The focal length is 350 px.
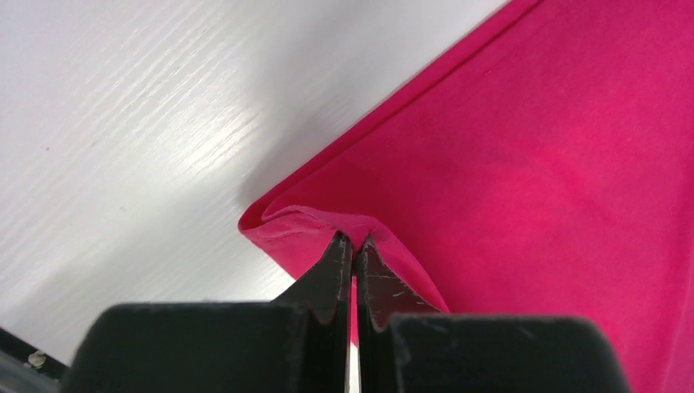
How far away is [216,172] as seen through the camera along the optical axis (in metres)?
0.202

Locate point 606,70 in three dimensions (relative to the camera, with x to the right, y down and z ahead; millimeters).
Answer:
(158, -79, 219)

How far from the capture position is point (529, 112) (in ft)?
0.722

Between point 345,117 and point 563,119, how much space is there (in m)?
0.141

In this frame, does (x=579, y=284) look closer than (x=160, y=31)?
No

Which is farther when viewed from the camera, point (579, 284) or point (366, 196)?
point (579, 284)

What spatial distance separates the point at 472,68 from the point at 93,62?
7.91 inches

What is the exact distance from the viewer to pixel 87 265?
20.9cm

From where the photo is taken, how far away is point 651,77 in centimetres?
22.5

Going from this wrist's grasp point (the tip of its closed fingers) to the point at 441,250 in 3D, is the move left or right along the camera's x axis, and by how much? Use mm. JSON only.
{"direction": "right", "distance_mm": 61}

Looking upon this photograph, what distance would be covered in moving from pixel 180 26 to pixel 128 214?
108 millimetres

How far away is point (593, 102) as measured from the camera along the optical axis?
0.738 ft

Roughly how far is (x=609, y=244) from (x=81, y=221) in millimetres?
356

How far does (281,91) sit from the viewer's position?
7.59 inches

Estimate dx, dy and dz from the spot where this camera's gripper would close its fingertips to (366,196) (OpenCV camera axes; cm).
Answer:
(0.8, -1.9, 7.2)

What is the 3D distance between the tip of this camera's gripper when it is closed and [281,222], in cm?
6.4

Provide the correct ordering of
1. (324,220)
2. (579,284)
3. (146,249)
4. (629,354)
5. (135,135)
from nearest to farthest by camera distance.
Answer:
1. (324,220)
2. (135,135)
3. (146,249)
4. (579,284)
5. (629,354)

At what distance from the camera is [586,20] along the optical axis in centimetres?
20.5

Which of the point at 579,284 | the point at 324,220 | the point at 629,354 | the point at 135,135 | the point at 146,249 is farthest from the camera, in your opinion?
the point at 629,354

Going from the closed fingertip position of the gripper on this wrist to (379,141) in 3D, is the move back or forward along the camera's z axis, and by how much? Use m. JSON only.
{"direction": "forward", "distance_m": 0.062}

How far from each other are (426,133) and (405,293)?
14.8cm

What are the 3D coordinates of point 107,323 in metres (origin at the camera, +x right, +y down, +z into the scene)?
(-0.023, 0.012, 0.033)

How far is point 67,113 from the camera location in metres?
0.179

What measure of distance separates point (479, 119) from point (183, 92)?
0.170 metres

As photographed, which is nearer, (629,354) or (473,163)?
(473,163)

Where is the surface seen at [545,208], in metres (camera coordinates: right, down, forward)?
(0.135, 0.008, 0.246)

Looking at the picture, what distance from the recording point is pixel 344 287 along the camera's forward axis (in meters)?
0.089
